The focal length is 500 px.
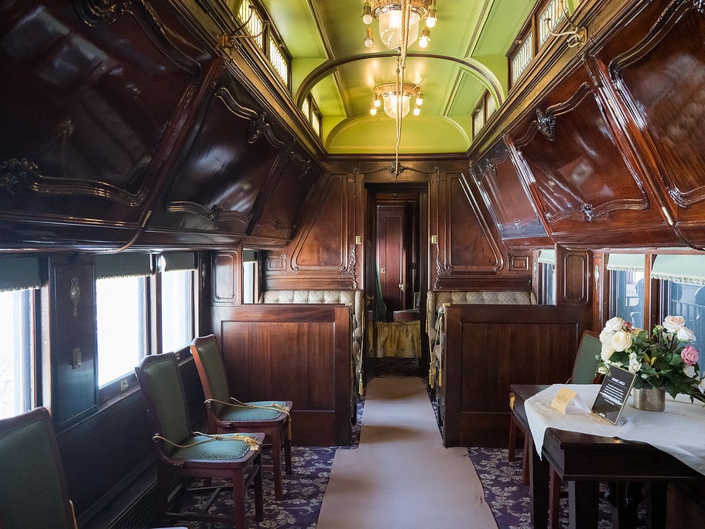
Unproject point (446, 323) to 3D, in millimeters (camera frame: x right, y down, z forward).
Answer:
(724, 454, 3809)

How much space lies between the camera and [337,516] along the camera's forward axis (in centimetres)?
285

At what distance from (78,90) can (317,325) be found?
267 cm

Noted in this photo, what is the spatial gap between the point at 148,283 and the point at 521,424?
7.93ft

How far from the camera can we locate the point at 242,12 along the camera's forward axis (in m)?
2.61

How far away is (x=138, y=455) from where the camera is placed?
2921mm

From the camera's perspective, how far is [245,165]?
9.96ft

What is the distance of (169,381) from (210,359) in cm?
50

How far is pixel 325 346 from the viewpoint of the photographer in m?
3.88

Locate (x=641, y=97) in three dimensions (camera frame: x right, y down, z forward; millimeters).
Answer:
(1021, -588, 1725)

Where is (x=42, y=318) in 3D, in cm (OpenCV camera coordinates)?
(-136, 24, 221)

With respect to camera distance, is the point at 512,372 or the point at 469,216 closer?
the point at 512,372

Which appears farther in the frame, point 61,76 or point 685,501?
point 685,501

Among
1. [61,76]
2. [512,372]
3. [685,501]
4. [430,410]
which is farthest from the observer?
[430,410]

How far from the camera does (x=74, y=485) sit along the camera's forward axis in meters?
2.32

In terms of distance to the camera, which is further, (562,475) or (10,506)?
(562,475)

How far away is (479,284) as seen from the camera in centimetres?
521

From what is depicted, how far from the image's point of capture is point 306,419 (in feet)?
12.8

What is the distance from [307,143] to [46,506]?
10.3 feet

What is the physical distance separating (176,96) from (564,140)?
1837 mm

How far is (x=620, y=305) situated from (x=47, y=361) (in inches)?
132

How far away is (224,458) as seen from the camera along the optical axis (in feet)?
8.14

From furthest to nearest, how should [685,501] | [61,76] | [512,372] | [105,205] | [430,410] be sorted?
[430,410]
[512,372]
[685,501]
[105,205]
[61,76]
